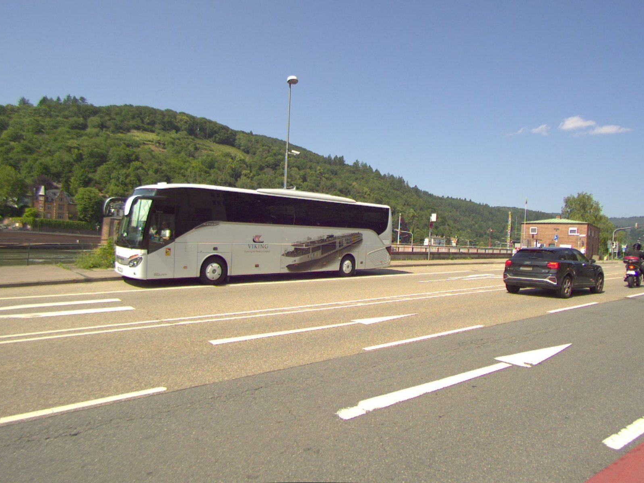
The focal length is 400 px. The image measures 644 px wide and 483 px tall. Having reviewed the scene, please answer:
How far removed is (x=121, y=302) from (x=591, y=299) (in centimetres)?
1217

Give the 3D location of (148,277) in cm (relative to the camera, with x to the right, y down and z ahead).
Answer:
(-635, 124, 1430)

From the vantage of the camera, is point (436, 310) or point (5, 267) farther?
point (5, 267)

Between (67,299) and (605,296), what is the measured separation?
14430 millimetres

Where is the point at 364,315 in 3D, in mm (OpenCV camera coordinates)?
(873, 1446, 8095)

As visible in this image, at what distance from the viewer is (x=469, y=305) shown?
31.9 ft

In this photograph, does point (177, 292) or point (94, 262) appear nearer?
point (177, 292)

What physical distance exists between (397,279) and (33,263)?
1449cm

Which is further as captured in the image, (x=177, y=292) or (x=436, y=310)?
(x=177, y=292)

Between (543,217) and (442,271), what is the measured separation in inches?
2705

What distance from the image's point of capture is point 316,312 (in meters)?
8.42

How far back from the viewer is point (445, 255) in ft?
118

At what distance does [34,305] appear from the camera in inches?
334

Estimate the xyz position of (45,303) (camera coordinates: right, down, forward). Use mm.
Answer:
(-6202, 1329, 8716)

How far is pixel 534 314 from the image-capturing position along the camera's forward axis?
848cm

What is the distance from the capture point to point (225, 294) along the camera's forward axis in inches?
424

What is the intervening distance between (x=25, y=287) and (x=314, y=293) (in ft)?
26.9

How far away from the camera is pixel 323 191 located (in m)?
17.8

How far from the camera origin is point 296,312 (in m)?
8.26

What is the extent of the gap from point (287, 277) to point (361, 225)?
199 inches

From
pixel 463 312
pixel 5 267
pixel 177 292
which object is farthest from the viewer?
pixel 5 267

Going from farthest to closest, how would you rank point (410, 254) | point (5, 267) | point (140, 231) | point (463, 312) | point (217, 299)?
point (410, 254) → point (5, 267) → point (140, 231) → point (217, 299) → point (463, 312)

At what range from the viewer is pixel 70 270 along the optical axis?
13.9 metres
